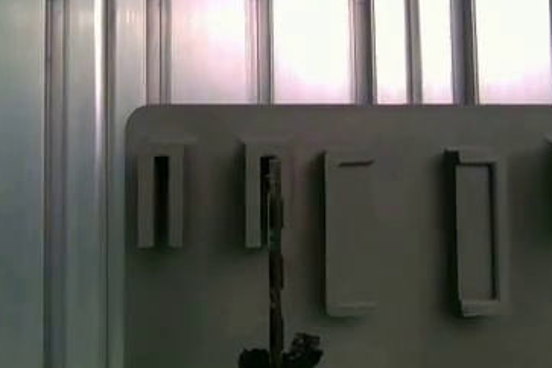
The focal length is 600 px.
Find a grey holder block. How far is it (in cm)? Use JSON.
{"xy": [478, 172], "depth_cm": 21.6}
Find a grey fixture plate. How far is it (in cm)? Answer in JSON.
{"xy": [453, 306], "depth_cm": 22.2}
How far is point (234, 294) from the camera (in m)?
0.222
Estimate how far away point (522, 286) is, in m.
0.222
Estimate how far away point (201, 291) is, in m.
0.223
